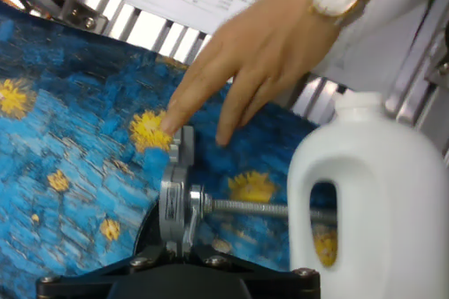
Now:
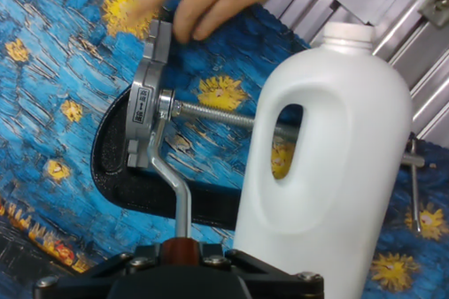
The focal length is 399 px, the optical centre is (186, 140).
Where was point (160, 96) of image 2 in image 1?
[190, 193]
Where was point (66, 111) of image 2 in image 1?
[105, 231]
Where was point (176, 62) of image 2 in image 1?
[203, 165]
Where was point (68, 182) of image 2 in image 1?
out of view
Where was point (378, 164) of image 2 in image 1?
[428, 225]
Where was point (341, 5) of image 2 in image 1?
[347, 88]
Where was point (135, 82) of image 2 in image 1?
[163, 183]
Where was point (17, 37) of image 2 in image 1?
[57, 168]
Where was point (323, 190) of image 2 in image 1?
[377, 264]
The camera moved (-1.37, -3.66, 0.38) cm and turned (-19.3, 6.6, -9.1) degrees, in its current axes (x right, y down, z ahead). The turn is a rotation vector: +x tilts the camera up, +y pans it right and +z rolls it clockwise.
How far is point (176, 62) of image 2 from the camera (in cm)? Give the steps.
Same point in image 1: (203, 165)
Lens distortion: small
Without the rotation = (203, 165) rotated by (19.3, -6.6, 9.1) degrees = (163, 27)
Shift in y = 27 - 62 = -35 px
Pixels from centre = 27 - 140 = -113 px
Depth = (focal length * move down - pixels from centre * move ahead) / shift = (399 * (-3.66) - (-113) * 0.38) / (-35) = (-1460.34 - (-42.94)) / (-35) = -1417.4 / (-35) = 40.5 cm
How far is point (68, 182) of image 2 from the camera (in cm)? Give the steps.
Same point in image 1: out of view, so can't triangulate
Depth: about 44.6 cm
